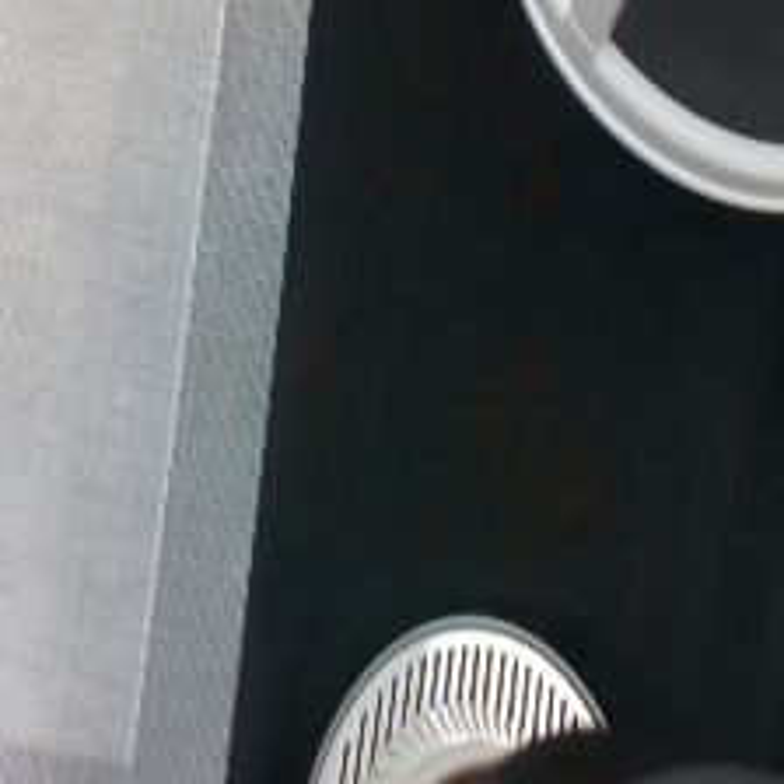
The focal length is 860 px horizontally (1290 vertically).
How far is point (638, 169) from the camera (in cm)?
43.4
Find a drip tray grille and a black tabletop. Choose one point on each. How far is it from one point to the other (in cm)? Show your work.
Drip tray grille: pixel (467, 701), depth ≈ 37.3 cm
Black tabletop: pixel (439, 351), depth ≈ 41.6 cm
Difference across the image ≈ 10.3 cm
Depth difference = 41.6 − 37.3 = 4.3 cm
Total distance = √(difference across the image² + depth difference²) = √(10.3² + 4.3²) = 11.2 cm
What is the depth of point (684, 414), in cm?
42.2
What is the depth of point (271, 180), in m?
0.420
